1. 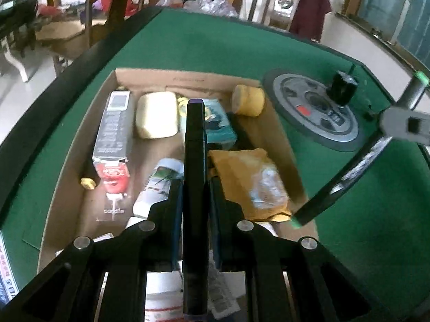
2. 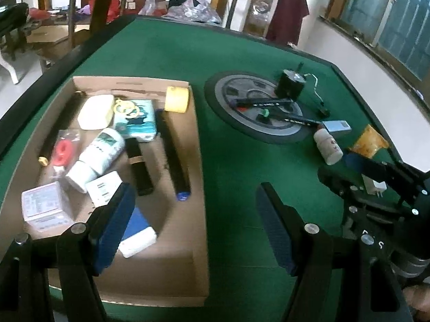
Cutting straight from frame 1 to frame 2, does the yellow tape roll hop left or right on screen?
Left
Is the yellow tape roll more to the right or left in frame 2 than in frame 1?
Left
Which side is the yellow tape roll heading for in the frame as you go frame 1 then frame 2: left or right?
Left
